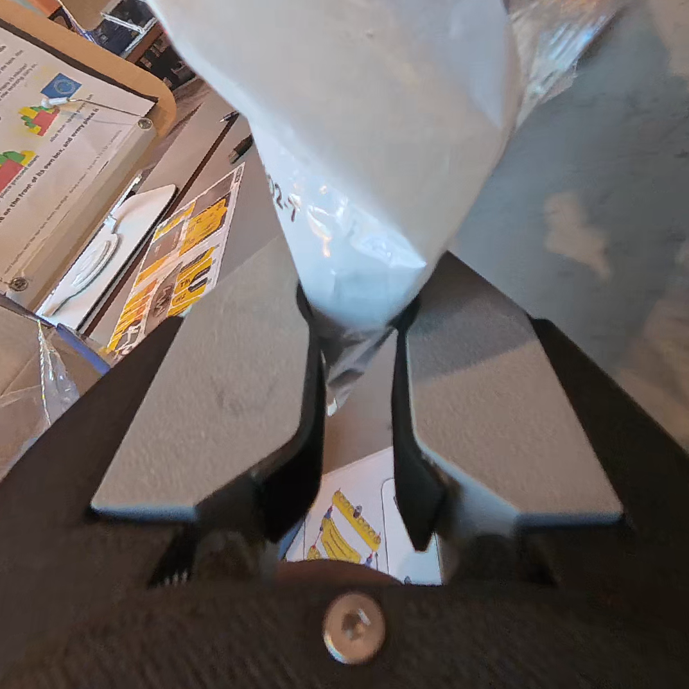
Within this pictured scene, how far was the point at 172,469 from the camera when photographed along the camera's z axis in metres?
0.073

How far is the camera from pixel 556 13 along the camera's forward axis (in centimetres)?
11.5

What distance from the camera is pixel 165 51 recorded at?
5.973ft

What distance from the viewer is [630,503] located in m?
0.068

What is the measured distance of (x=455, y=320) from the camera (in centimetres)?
9.4

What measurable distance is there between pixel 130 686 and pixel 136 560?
0.048ft

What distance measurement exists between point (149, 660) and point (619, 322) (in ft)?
0.522

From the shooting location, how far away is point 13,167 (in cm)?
44.4

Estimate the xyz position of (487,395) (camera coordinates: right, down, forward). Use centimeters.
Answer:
(2.2, 0.7, 8.1)

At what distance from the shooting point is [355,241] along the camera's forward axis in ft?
0.251

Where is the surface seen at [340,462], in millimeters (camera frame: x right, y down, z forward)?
(-1, 44, 213)

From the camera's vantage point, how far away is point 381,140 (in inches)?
2.62

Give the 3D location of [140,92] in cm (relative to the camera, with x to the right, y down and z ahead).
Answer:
(-20.9, -26.1, 50.4)

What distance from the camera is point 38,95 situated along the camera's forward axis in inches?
18.51
